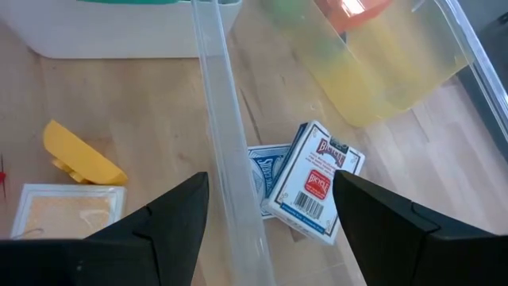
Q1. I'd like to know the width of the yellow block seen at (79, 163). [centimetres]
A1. 2.5

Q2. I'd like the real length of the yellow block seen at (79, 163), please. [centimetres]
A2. 6.1

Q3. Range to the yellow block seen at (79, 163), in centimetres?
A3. 18.6

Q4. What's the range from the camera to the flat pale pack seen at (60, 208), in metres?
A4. 0.183

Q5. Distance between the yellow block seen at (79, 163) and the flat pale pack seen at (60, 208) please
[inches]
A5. 1.4

